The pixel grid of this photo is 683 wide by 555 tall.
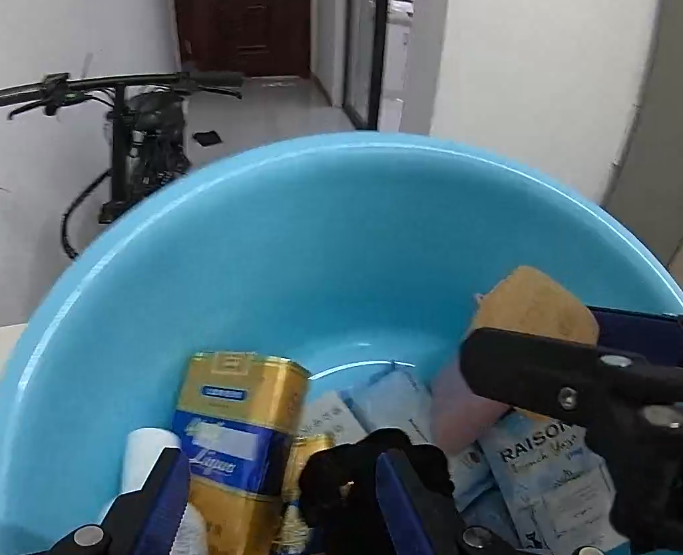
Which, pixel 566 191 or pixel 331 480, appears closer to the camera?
pixel 331 480

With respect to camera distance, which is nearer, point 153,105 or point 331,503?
point 331,503

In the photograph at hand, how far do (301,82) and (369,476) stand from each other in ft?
12.891

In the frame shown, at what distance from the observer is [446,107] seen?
130.1 centimetres

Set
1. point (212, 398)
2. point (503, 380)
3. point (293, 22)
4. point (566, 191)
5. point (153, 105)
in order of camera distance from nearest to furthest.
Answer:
point (503, 380) < point (212, 398) < point (566, 191) < point (153, 105) < point (293, 22)

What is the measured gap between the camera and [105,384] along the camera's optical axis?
0.125m

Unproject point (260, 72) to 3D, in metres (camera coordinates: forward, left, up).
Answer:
(3.498, 0.683, 1.976)

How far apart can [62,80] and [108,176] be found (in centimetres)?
22.8

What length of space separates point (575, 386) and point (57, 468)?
0.486 ft

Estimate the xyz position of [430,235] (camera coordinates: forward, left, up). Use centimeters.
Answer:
(20.0, -4.4, 2.2)

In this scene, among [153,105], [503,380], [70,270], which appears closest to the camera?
[503,380]

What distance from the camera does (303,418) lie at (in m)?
0.190

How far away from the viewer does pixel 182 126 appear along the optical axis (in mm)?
1313

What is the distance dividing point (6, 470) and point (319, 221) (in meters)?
0.157

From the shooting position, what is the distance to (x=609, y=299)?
17.4 centimetres

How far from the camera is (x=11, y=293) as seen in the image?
0.795 m

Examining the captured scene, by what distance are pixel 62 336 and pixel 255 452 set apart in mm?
80

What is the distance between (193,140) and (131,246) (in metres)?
2.550

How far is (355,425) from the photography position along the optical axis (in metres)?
0.193

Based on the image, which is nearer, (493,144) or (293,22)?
(493,144)

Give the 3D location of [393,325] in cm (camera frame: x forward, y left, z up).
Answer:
(22.8, -2.9, -2.6)

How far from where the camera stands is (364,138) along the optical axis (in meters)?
0.181

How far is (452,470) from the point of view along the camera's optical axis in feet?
0.578
